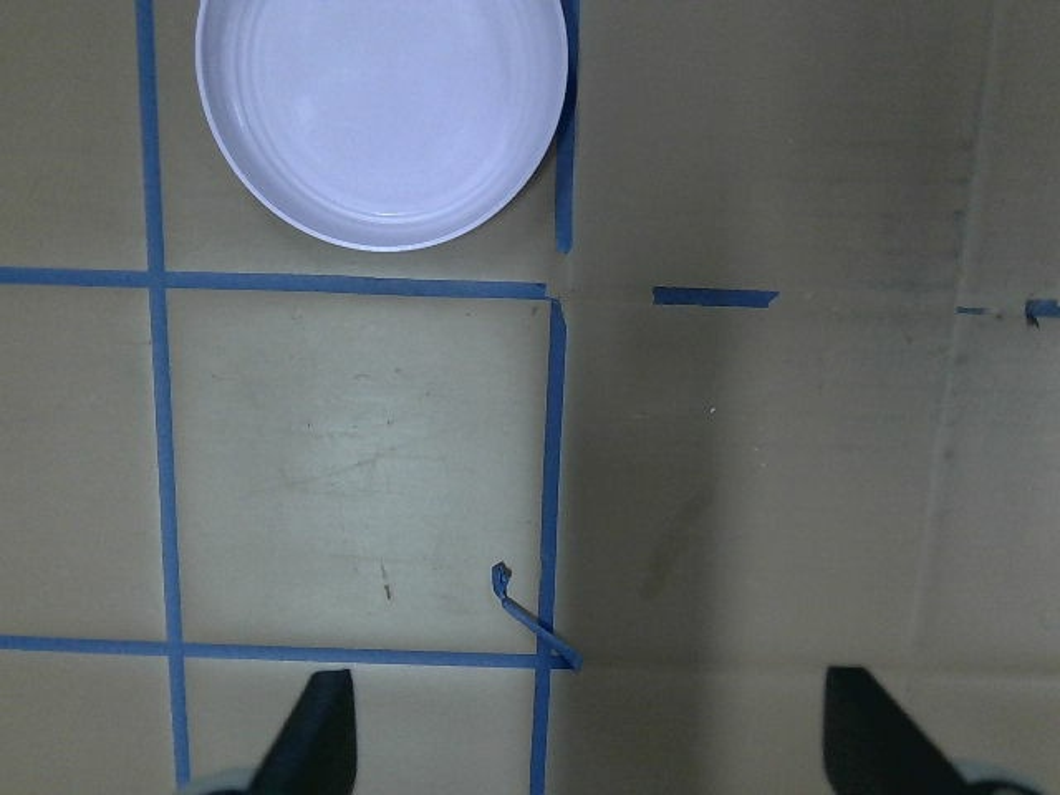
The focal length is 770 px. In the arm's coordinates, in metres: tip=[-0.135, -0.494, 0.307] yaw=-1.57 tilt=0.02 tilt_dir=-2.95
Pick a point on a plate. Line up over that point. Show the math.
Plate: at (385, 123)
Where the gripper would land: (555, 423)
Error right in the image ≈ -0.096 m
Error up in the image ≈ 0.179 m
Image right, in the arm's axes = (cos(yaw), sin(yaw)) = (cos(-1.57), sin(-1.57)) = (0.001, -1.000)
Image up, in the arm's axes = (-sin(yaw), cos(yaw)) = (1.000, 0.001)
Move = error right × image right + error up × image up = -0.096 × (0.001, -1.000) + 0.179 × (1.000, 0.001) = (0.179, 0.096) m
New position = tip + move = (-0.135, -0.494) + (0.179, 0.096) = (0.044, -0.398) m
Distance to move = √(0.179² + 0.096²) = 0.203 m
Lined up before the move (within 0.02 m)? 0.203 ≥ 0.02, so no
